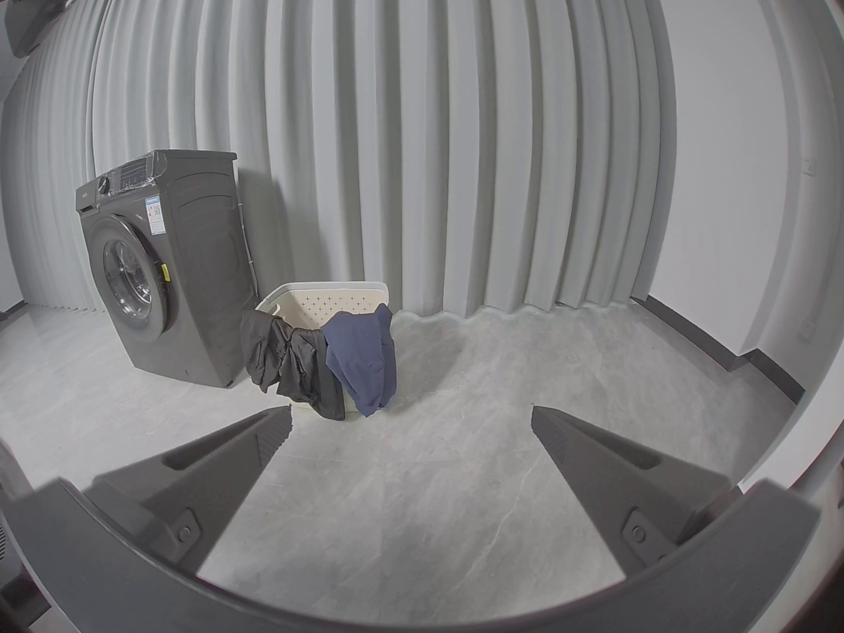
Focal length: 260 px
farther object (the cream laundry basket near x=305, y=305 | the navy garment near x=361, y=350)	cream laundry basket
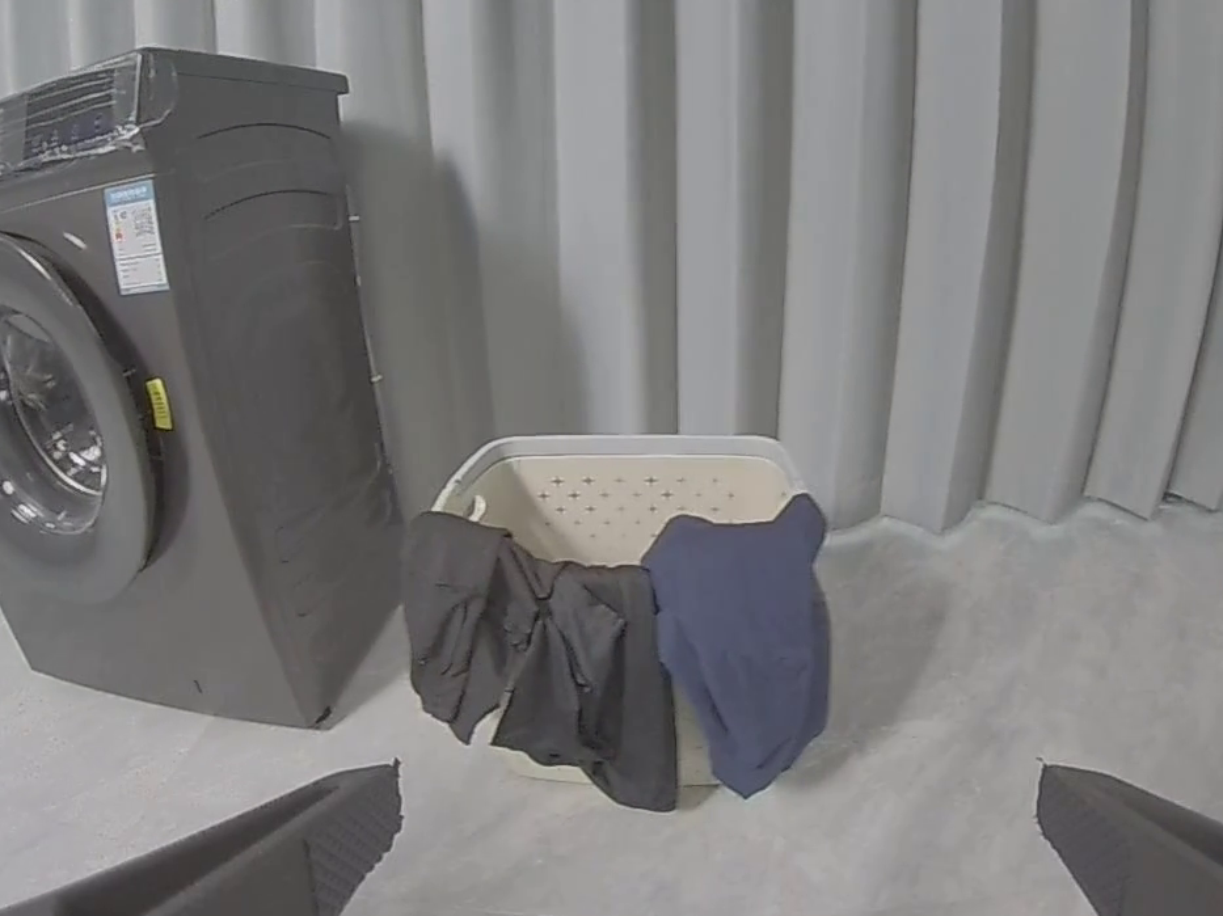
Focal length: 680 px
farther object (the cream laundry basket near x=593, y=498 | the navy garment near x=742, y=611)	cream laundry basket
